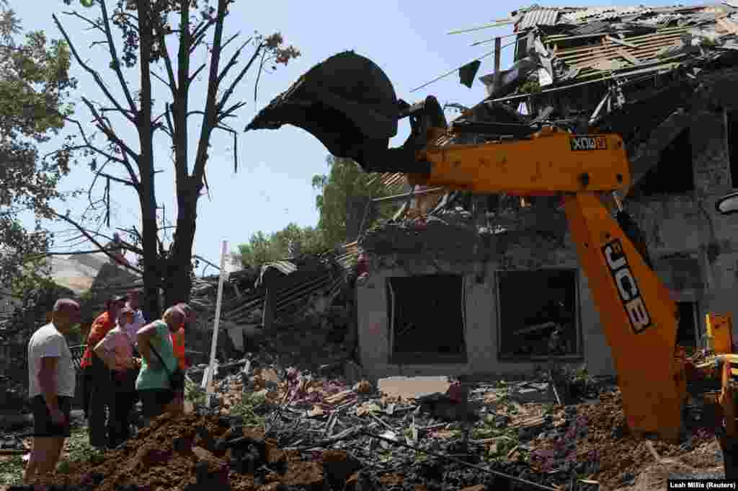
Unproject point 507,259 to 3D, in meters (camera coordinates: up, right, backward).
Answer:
(-0.26, 2.68, -15.85)

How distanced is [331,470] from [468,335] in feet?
30.2

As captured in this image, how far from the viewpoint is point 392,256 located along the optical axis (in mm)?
16375

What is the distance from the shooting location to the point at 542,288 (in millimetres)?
16797

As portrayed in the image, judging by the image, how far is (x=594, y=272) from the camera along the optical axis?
696cm

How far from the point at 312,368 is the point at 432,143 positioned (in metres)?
10.7

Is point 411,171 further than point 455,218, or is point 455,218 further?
point 455,218

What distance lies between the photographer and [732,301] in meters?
14.7

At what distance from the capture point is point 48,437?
23.5ft

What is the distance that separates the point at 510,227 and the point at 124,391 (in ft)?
27.9

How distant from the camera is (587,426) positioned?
331 inches

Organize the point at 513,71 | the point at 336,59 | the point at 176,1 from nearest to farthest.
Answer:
the point at 336,59, the point at 176,1, the point at 513,71

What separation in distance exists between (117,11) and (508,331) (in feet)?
31.1

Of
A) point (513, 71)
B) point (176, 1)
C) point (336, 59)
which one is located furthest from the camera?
point (513, 71)

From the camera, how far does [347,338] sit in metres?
17.2

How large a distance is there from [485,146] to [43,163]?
596 inches

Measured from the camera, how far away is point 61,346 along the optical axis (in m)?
7.16

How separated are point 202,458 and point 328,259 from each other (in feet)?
41.2

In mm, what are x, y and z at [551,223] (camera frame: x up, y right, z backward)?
(421, 3444, -15469)

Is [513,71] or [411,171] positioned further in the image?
[513,71]

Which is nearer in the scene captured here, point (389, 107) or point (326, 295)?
point (389, 107)

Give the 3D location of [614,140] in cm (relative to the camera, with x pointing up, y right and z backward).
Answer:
(93, 219, -732)

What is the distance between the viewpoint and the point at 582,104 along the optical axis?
1611cm
